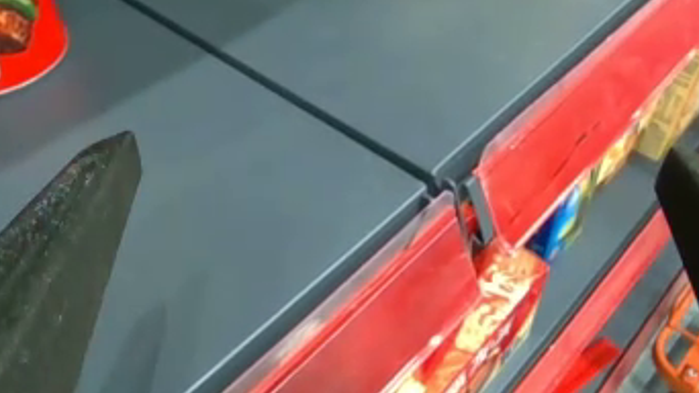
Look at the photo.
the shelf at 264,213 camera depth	242 mm
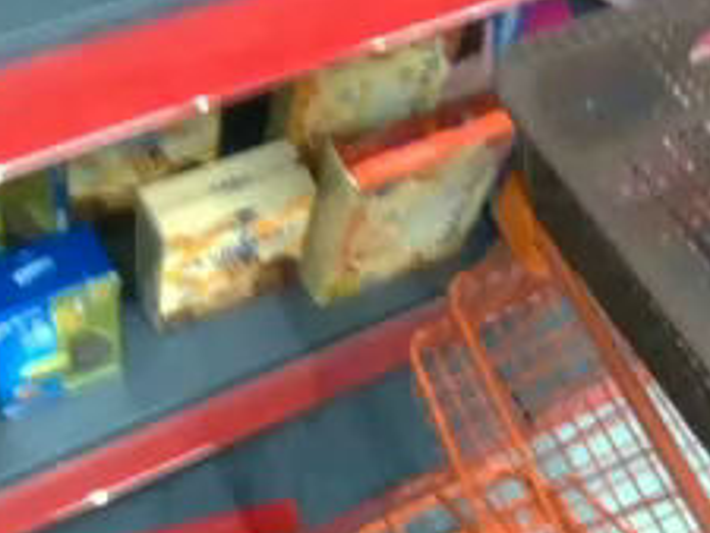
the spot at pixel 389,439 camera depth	1166 mm
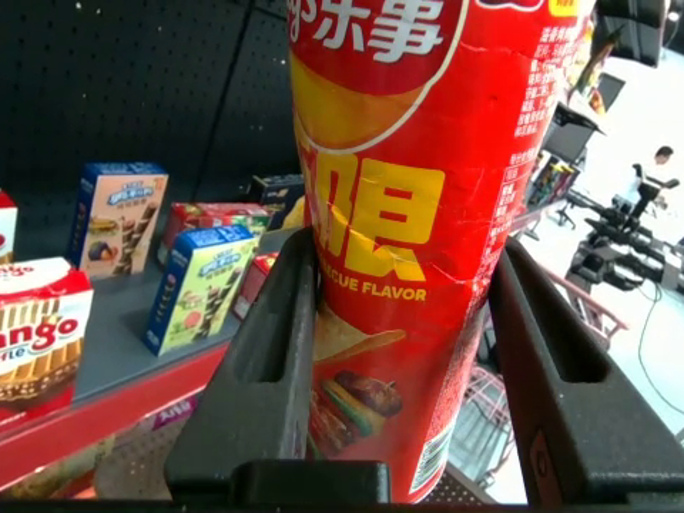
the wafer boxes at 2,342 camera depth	335 mm
